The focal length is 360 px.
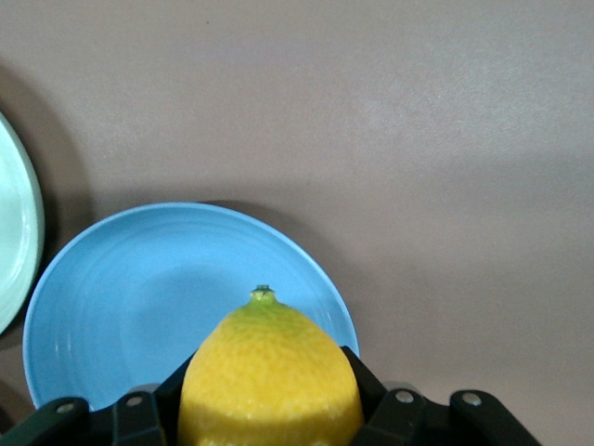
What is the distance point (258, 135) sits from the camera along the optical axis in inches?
8.33

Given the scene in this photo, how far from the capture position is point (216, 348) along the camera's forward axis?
0.388 feet

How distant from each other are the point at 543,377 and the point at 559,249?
0.286 ft

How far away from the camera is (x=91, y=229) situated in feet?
0.642

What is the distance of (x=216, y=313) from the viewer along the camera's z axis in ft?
0.733

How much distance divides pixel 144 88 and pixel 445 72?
0.174 meters

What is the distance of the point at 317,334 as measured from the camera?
4.97 inches

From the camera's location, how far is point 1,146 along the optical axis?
199 mm

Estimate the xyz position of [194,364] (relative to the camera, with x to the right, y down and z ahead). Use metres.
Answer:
(-0.035, 0.047, 0.119)

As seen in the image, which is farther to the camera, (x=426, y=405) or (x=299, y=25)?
(x=299, y=25)

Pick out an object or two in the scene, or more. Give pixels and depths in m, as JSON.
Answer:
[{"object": "mint-green plate", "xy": [17, 233], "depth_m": 0.210}, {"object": "yellow lemon", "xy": [270, 381], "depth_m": 0.107}, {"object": "blue plate", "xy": [131, 297], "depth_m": 0.223}]

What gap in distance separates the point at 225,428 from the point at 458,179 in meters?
0.183

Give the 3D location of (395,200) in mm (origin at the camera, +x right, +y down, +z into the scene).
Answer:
(58, -15, 216)

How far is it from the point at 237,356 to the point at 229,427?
2.1 cm

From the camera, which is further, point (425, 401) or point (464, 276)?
point (464, 276)

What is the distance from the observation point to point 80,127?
0.214m

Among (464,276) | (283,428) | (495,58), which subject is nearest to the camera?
(283,428)

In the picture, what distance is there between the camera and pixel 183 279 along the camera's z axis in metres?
0.220
